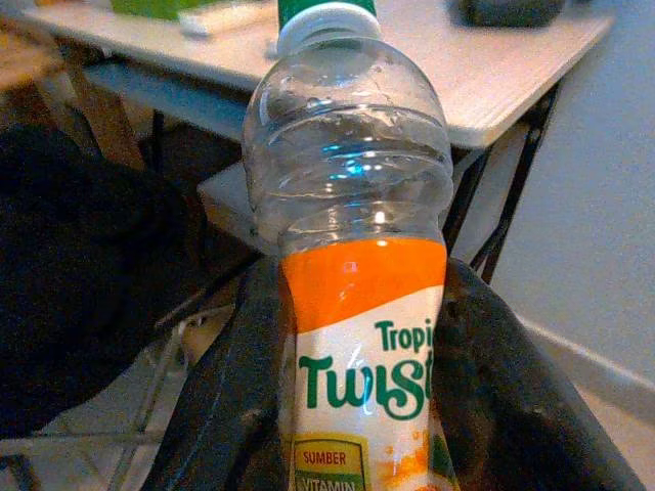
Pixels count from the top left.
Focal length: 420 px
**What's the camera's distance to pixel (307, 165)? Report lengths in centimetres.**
8.6 cm

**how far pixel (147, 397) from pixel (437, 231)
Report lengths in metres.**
0.684 m

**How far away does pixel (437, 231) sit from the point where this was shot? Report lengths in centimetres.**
8.6 cm

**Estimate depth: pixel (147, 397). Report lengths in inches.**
25.5 in

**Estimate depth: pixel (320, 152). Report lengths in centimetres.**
8.6 cm

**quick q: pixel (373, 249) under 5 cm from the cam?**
No

